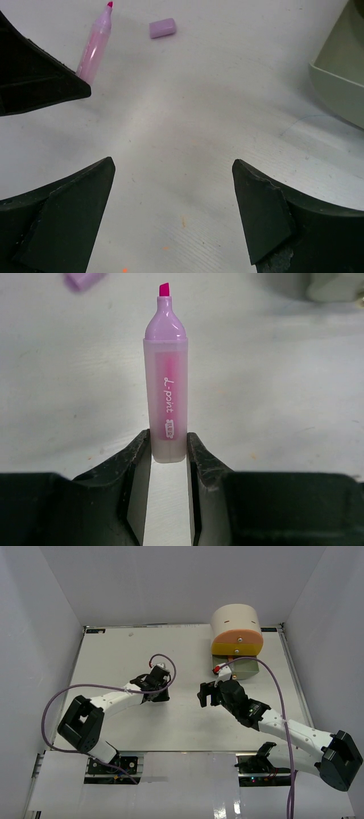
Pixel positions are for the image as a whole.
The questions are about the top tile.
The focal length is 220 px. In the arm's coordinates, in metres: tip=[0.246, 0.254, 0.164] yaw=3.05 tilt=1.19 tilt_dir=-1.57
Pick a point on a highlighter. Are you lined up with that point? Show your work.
Highlighter: at (93, 42)
Spot straight below the gripper: (203, 185)
Gap right in the image ≈ -0.087 m
Gap up in the image ≈ 0.126 m
Image right, in the arm's axes = (cos(yaw), sin(yaw)) = (cos(3.05), sin(3.05)) = (-0.996, 0.091)
Image up, in the arm's axes = (-sin(yaw), cos(yaw)) = (-0.091, -0.996)
Move = gap right × image right + gap up × image up = -0.087 × (-0.996, 0.091) + 0.126 × (-0.091, -0.996) = (0.075, -0.133) m
New position = tip + move = (0.246, 0.254) + (0.075, -0.133) = (0.321, 0.121) m
Distance to move = √(0.075² + (-0.133)²) = 0.153 m
Lined up (within 0.02 m)? 0.153 ≥ 0.02, so no
